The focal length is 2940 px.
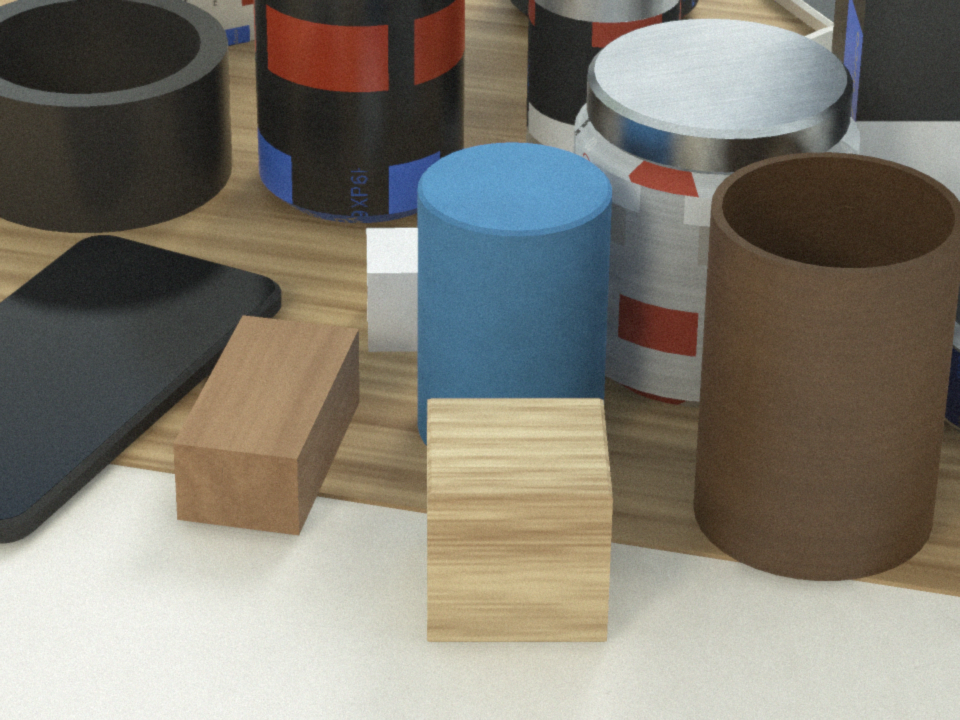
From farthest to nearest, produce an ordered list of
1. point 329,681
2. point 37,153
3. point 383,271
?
point 37,153 → point 383,271 → point 329,681

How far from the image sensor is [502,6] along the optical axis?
115.9cm

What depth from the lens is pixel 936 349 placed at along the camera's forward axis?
2.644 ft

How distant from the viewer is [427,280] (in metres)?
0.856

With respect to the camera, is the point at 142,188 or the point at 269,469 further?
the point at 142,188

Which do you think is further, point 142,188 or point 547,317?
point 142,188

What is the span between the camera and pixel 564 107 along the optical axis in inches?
39.82

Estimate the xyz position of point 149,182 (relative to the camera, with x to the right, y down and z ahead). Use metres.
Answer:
(-0.112, -0.060, 0.995)

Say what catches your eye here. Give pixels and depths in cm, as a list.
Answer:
- cube [518,520]: 78.5 cm

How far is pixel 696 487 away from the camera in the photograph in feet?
2.798

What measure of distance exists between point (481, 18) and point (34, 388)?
12.57 inches

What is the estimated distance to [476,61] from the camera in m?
1.116

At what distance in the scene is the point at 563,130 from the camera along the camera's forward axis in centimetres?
101.6

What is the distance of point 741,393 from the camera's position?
0.812 metres

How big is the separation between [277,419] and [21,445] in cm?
8.0

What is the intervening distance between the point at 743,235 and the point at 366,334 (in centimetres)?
15.6

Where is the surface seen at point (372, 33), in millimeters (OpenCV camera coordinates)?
(-35, -107, 963)

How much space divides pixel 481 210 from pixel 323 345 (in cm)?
7.7
